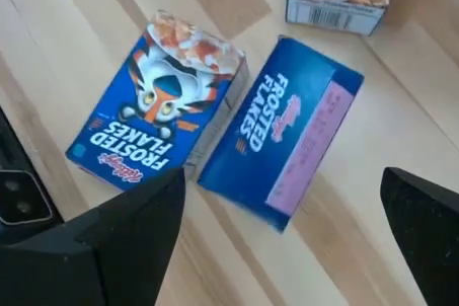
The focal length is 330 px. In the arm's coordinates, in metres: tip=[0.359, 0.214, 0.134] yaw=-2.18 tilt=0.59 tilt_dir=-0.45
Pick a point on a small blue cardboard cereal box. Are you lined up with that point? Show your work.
Small blue cardboard cereal box: pixel (258, 170)
Going straight down, the gripper lands at: (285, 182)
Gap right in the picture ≈ -0.011 m
Gap up in the picture ≈ 0.005 m
Picture right, in the arm's axes = (cos(yaw), sin(yaw)) = (cos(-2.18), sin(-2.18)) = (-0.572, -0.820)
Picture up, in the arm's axes = (-sin(yaw), cos(yaw)) = (0.820, -0.572)
Move = gap right · picture right + gap up · picture up = -0.011 · (-0.572, -0.820) + 0.005 · (0.820, -0.572) = (0.010, 0.006) m
Goal = tip + move = (0.359, 0.214) + (0.010, 0.006) = (0.369, 0.220) m
Length of the move = √(0.010² + 0.006²) = 0.012 m
Lined up (within 0.02 m)? 0.012 < 0.02, so yes
